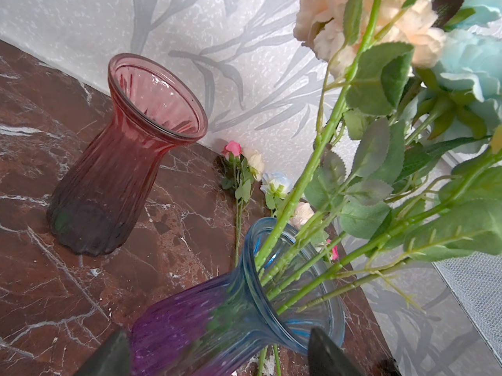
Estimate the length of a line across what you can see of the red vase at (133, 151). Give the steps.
Physical span ≈ 22.0 cm
Endpoints: (90, 254), (168, 71)
Span in pixels = √((168 − 90)² + (254 − 71)²) = 199 px
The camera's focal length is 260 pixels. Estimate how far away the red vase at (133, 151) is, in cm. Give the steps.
Distance from the camera = focal length × physical span ÷ span in pixels = 260 × 22.0 ÷ 199 = 28.7 cm
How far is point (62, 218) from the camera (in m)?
0.299
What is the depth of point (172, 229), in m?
0.451
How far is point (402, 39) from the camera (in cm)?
15.5
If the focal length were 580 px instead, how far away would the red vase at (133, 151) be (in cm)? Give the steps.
Distance from the camera = focal length × physical span ÷ span in pixels = 580 × 22.0 ÷ 199 = 64.1 cm
